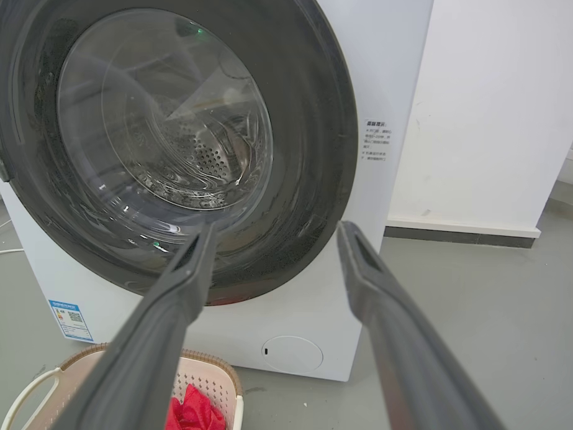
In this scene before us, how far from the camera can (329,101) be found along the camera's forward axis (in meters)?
0.32

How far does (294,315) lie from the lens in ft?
1.79

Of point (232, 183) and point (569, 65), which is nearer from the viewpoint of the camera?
point (232, 183)

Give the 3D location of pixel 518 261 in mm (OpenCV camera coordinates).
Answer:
(761, 152, 1029)

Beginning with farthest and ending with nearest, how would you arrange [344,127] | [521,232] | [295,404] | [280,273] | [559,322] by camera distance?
1. [521,232]
2. [559,322]
3. [295,404]
4. [280,273]
5. [344,127]

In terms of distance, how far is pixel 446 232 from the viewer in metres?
1.12

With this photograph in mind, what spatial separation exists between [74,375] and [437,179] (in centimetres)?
108.5

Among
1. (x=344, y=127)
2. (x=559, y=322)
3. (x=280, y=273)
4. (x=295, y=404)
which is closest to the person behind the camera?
(x=344, y=127)

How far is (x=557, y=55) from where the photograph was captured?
83.0 centimetres

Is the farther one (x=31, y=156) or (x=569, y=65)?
(x=569, y=65)

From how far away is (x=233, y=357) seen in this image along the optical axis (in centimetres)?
62.1

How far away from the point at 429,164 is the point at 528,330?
53.1 centimetres

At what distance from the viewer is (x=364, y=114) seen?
0.37 metres

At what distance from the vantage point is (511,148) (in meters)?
0.96

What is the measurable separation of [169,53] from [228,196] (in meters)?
0.21

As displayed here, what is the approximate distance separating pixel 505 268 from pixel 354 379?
0.68 metres

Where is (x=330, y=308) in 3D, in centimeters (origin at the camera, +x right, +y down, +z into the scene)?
(7.4, 15.8, 52.7)

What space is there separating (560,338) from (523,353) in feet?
0.43

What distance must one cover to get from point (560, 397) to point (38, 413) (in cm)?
94.8

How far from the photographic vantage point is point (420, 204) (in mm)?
1086

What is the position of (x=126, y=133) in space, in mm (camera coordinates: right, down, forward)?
(-242, -123, 448)

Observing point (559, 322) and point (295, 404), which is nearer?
point (295, 404)

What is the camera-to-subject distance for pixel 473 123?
941 mm
